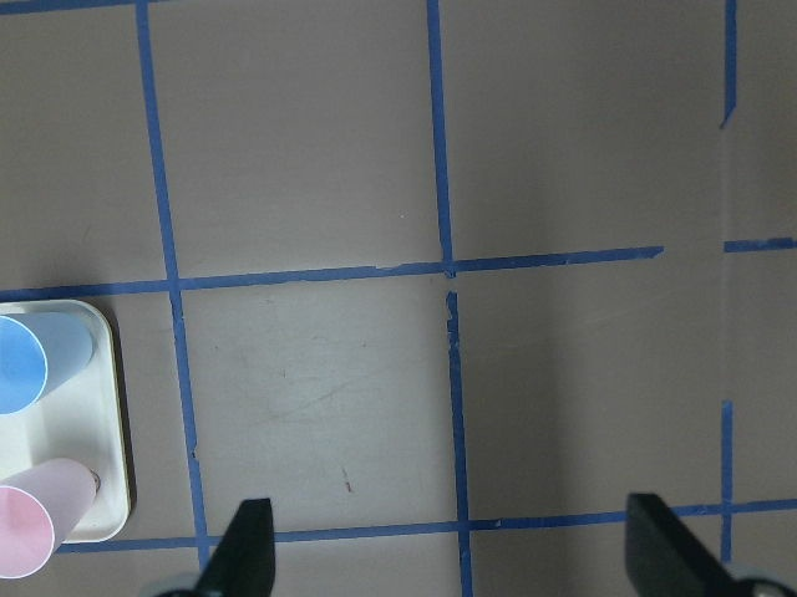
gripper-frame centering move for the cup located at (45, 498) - Left by 29 centimetres / down by 13 centimetres
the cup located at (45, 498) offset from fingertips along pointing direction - 27 centimetres
